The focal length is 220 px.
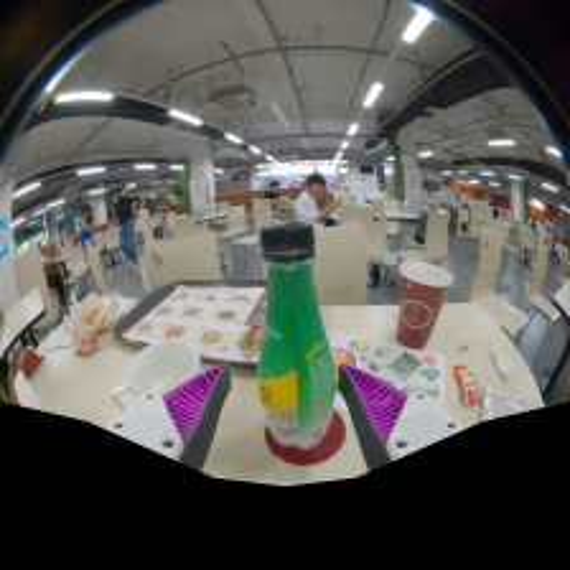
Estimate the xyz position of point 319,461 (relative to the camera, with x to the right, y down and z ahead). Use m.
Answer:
(0.033, 0.180, 0.168)

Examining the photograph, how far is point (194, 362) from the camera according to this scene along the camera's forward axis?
8.63 inches

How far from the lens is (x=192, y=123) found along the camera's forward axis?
12.158ft

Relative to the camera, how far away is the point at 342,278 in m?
0.72

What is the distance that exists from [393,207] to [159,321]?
11.811 feet

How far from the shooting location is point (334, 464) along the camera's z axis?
0.533 ft

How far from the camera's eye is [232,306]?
46.9 centimetres

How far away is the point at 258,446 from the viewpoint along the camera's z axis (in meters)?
0.19

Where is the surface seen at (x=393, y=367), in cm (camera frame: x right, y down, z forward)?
(15.6, 12.2, 28.1)

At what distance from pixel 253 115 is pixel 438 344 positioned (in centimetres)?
660.4

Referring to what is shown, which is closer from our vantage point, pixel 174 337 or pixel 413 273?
pixel 413 273

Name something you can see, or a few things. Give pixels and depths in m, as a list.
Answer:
- table (232, 416): 0.230 m
- green bottle (293, 344): 0.121 m
- red cup (421, 304): 0.273 m
- desk (464, 352): 0.271 m

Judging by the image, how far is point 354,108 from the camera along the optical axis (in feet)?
13.89

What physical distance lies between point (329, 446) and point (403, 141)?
7.23m

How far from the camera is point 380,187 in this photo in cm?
683.5

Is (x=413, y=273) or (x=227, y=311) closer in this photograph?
(x=413, y=273)

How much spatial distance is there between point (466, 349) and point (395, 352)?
14.7 centimetres

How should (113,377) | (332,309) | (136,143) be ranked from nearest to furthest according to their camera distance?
1. (113,377)
2. (332,309)
3. (136,143)
